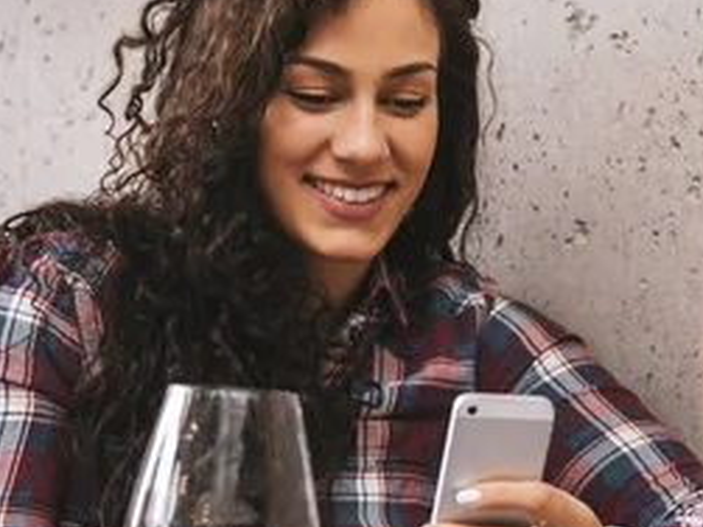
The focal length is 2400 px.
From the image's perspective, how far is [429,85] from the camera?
7.05 ft

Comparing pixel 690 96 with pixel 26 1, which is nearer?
pixel 690 96

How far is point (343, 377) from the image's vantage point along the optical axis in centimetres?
212

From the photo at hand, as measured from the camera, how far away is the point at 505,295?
2284 millimetres

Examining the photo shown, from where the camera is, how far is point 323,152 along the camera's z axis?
2089mm

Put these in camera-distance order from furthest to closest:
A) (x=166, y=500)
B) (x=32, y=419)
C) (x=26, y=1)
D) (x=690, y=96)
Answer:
(x=26, y=1), (x=690, y=96), (x=32, y=419), (x=166, y=500)

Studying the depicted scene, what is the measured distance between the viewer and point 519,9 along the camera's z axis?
2439 mm

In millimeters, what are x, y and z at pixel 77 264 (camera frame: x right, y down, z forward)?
(-234, 1, 2048)

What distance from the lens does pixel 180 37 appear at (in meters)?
2.20

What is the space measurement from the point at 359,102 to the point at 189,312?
9.4 inches

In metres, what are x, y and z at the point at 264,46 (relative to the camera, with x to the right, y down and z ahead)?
(-0.07, -0.19, 2.06)

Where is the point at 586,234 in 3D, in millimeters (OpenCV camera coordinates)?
(235, -29, 2406)

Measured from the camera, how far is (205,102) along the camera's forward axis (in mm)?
2074

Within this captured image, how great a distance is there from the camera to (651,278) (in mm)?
2361

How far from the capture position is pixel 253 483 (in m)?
1.33

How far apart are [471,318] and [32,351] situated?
0.45 meters

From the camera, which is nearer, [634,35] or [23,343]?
[23,343]

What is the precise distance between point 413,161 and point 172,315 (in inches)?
10.4

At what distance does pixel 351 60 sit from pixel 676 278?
445 mm

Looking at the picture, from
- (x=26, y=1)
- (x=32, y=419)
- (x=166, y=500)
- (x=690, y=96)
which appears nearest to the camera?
(x=166, y=500)

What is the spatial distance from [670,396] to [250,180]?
513mm

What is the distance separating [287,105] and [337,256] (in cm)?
14

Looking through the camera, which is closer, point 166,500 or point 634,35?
point 166,500
